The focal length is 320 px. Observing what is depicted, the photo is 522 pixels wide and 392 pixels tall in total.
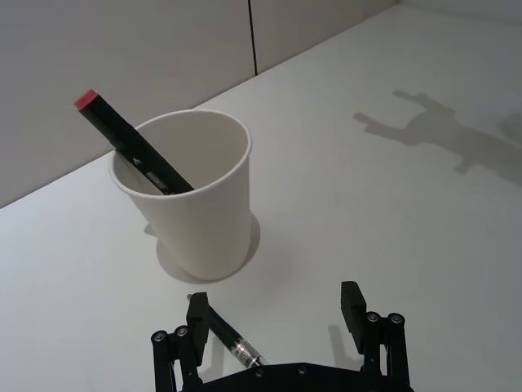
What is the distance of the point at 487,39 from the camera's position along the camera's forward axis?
55.8cm

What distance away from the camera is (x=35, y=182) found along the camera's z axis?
1.166 ft

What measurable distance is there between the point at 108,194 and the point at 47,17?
0.175 meters

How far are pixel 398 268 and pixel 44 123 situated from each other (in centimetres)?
37.0

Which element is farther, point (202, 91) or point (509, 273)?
point (202, 91)

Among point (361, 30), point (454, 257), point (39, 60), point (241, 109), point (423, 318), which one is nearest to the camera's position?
point (423, 318)

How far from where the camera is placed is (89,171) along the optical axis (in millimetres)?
376

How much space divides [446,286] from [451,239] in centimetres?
4.8

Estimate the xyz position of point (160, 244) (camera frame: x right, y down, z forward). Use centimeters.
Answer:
(-9.3, 4.9, 29.2)

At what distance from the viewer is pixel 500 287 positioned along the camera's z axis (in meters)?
0.238

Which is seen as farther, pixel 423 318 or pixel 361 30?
pixel 361 30

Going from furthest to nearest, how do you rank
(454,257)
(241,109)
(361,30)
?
(361,30)
(241,109)
(454,257)

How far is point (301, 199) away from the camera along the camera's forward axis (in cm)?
30.8

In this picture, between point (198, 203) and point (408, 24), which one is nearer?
point (198, 203)

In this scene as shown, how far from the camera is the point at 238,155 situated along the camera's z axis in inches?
8.92

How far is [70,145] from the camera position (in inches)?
14.28

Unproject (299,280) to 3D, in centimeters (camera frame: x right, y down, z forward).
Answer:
(2.9, 6.8, 24.6)

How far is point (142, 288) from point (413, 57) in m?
0.531

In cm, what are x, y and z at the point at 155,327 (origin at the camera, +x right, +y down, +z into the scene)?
(-7.7, 9.8, 23.0)

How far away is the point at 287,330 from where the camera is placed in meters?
0.219

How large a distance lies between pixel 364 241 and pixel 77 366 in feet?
0.761

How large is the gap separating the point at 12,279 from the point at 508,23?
33.42 inches

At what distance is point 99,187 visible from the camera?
355mm
